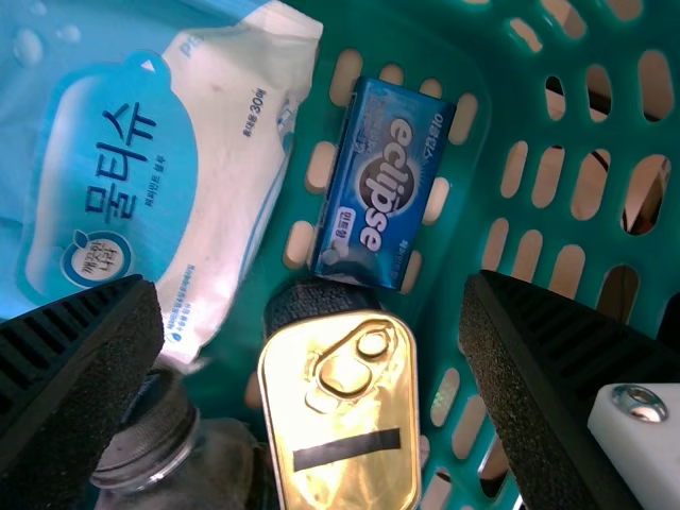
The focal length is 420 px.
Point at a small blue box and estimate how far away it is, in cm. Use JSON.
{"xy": [383, 180], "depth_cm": 15.7}
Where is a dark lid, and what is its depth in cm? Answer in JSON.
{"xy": [149, 434], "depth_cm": 13.9}
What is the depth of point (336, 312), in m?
0.143
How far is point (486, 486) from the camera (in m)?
0.142
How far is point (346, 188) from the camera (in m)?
0.156
